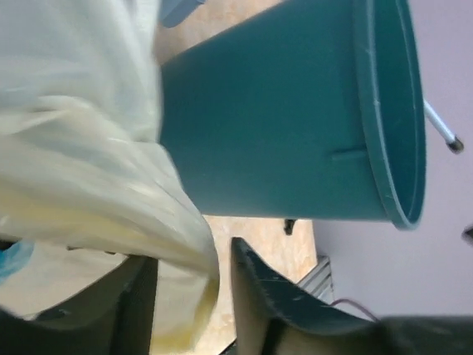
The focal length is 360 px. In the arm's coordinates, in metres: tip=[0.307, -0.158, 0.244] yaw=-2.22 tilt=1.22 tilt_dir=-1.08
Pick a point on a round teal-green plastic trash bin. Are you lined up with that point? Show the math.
Round teal-green plastic trash bin: pixel (277, 108)
Spot straight below the gripper: (188, 246)
Offset right in the image ≈ 0.132 m
Offset up in the image ≈ 0.110 m
Image right, in the arm's axes = (cos(yaw), sin(yaw)) = (cos(-2.22), sin(-2.22)) = (-0.605, -0.797)
Image up, in the arm's axes = (-sin(yaw), cos(yaw)) = (0.797, -0.605)
Move = offset right × image right + offset up × image up = 0.132 × (-0.605, -0.797) + 0.110 × (0.797, -0.605) = (0.008, -0.172) m
New position = tip + move = (0.307, -0.158) + (0.008, -0.172) = (0.315, -0.330) m
Distance to move = √(0.008² + (-0.172)²) = 0.172 m
Lined up (within 0.02 m)? 0.172 ≥ 0.02, so no
